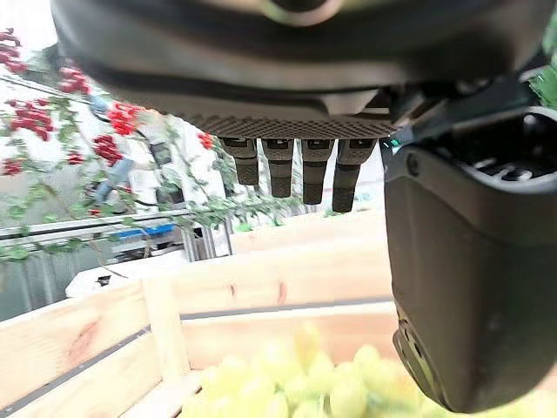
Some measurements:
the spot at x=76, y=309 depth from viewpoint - 287 millimetres
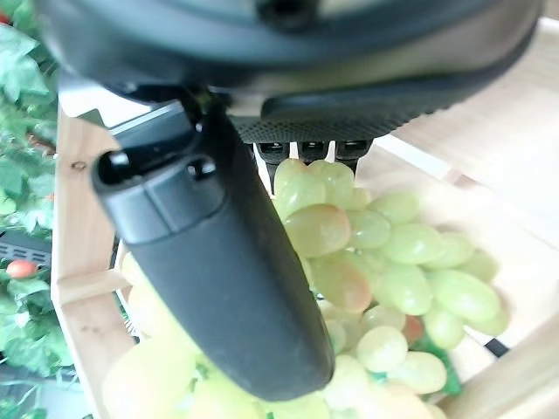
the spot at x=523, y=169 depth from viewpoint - 136 millimetres
